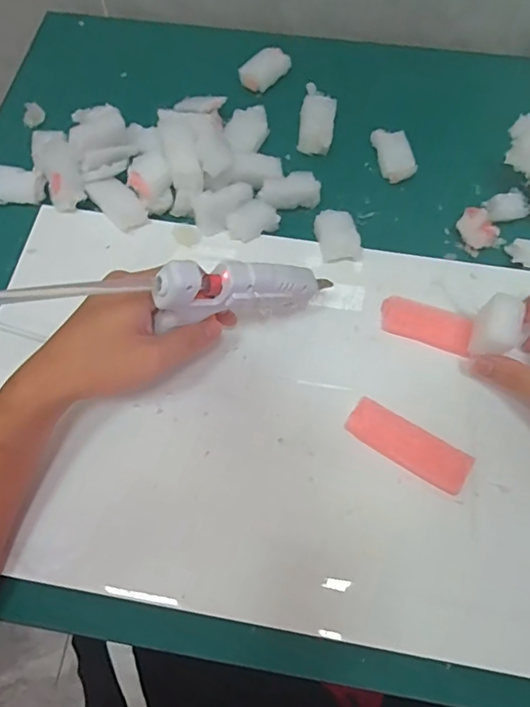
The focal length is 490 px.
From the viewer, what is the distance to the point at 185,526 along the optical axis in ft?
1.135

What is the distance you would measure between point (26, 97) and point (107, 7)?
167 millimetres

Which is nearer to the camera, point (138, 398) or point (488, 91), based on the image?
point (138, 398)

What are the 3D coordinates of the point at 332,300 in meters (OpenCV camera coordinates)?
(0.056, -0.044, 0.410)

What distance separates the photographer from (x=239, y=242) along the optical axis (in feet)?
1.406

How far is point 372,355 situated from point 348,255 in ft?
0.295

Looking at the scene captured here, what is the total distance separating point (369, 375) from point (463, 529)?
12.6cm

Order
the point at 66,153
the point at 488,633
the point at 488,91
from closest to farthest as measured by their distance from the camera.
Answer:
the point at 488,633
the point at 66,153
the point at 488,91

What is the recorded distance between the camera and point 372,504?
35.0 centimetres

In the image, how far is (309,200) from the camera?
1.459 ft

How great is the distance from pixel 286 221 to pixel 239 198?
0.152ft

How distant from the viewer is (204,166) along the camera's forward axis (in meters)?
0.412

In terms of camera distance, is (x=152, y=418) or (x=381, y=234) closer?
(x=152, y=418)

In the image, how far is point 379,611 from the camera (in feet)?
1.081

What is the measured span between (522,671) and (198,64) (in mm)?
608

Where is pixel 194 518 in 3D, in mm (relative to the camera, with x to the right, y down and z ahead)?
(-50, 117, 348)

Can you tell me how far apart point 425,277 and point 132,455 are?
27.8 cm

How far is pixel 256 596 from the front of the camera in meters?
0.333

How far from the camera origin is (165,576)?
334 mm

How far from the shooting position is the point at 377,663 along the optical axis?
1.047 ft

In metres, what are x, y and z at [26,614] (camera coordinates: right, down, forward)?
(-0.164, 0.179, 0.337)

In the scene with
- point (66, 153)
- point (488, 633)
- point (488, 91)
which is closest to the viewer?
point (488, 633)

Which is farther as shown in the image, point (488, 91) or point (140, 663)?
point (488, 91)
